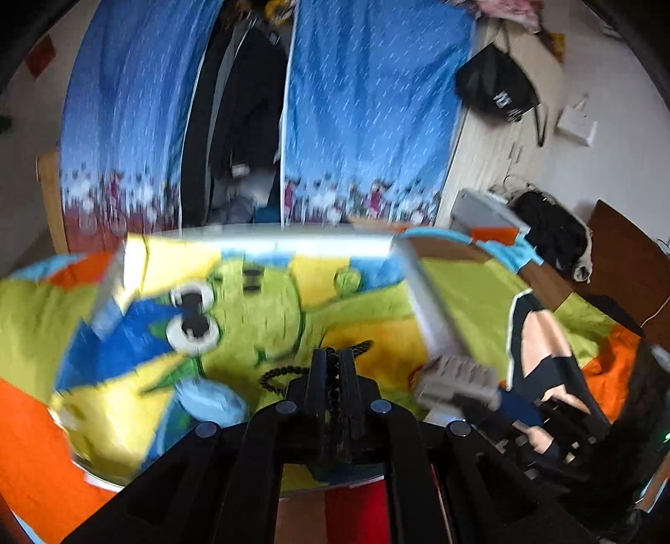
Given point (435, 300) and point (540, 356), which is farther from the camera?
point (540, 356)

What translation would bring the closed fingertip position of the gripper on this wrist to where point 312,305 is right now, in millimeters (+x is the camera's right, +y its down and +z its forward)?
(-19, -20, 128)

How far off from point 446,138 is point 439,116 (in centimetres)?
10.1

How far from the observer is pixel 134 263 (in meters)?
0.224

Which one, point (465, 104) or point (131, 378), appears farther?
point (465, 104)

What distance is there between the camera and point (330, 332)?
24.1 centimetres

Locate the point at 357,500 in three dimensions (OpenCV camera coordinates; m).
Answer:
(0.021, 0.163, 0.151)

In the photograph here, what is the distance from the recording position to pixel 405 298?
0.941ft

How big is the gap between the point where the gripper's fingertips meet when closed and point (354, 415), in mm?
52

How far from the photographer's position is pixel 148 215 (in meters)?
0.771

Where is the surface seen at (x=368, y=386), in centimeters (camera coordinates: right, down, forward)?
(1.6, 3.9, 10.2)

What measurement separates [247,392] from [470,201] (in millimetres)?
1140

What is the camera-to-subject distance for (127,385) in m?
0.164

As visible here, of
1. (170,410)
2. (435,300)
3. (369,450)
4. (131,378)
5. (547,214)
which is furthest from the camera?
(547,214)

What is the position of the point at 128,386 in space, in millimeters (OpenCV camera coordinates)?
(-179, 84, 164)

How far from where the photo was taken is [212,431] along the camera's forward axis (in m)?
0.070

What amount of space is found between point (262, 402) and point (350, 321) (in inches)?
4.56

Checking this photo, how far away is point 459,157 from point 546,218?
459 mm

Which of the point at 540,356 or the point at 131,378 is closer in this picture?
the point at 131,378

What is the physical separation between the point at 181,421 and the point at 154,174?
91.2 centimetres

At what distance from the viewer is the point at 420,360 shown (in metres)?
0.235

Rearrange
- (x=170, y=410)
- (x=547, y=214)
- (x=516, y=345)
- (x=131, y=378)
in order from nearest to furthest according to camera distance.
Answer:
1. (x=170, y=410)
2. (x=131, y=378)
3. (x=516, y=345)
4. (x=547, y=214)

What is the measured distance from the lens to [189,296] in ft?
0.786

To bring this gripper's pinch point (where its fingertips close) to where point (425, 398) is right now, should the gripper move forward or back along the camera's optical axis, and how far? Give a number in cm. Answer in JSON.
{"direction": "forward", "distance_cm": 2.6}

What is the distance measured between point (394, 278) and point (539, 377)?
271 millimetres

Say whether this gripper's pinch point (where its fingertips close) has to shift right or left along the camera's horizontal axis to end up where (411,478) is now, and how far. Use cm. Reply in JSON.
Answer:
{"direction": "right", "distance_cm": 2.0}

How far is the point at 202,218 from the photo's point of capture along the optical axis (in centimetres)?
90.4
